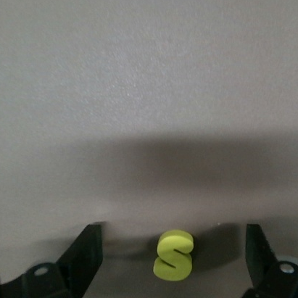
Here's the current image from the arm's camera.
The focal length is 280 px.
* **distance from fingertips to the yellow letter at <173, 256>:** 0.015 metres
